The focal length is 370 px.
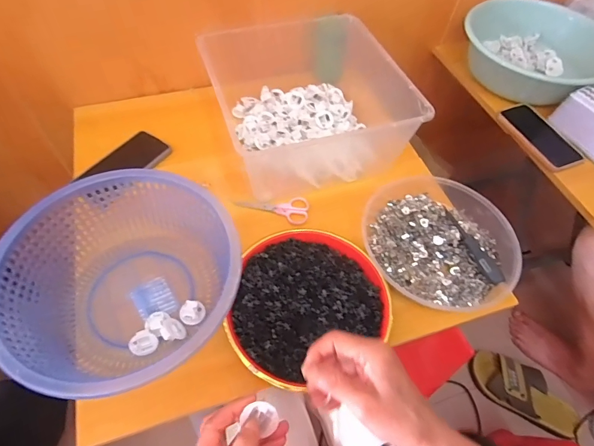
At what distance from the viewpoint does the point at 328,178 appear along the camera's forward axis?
0.633 meters

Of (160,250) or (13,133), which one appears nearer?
(160,250)

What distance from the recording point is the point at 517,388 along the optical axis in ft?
2.944

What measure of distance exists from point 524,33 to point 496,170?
0.361 metres

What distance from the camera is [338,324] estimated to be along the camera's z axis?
49.7 cm

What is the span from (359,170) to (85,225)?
1.414ft

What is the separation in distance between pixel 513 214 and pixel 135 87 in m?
1.071

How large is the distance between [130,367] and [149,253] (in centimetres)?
15.9

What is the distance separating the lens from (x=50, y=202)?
0.475 m

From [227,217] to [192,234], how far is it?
9.1 cm

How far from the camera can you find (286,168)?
0.618 m

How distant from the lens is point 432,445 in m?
0.287

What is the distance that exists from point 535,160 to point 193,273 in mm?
660

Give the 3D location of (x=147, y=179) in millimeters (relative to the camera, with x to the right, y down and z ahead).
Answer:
(-206, -59, 508)

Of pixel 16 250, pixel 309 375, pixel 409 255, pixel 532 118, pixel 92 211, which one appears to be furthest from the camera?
pixel 532 118

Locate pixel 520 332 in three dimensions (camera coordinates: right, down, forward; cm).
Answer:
(61.0, 29.9, 102.7)

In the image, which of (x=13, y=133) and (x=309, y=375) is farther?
(x=13, y=133)

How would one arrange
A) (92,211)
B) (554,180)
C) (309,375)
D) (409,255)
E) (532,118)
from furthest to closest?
(532,118), (554,180), (409,255), (92,211), (309,375)

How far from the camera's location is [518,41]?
33.41 inches

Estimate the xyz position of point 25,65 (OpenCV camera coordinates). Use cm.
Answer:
(-49.4, -28.7, 66.9)

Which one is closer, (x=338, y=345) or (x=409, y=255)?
(x=338, y=345)

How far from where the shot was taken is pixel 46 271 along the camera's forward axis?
482 mm

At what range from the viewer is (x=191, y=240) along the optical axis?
0.533 metres
